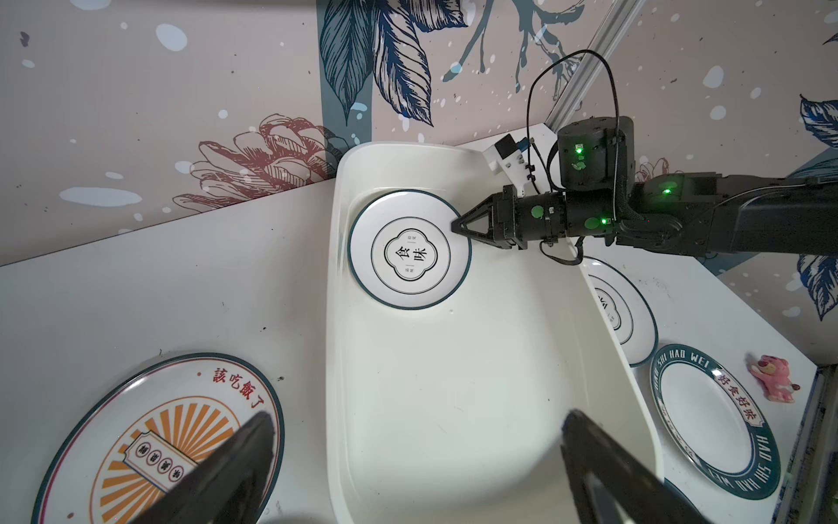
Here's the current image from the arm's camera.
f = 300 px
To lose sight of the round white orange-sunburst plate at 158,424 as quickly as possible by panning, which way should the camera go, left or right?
Right.
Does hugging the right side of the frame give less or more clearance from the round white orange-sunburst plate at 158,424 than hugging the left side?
More.
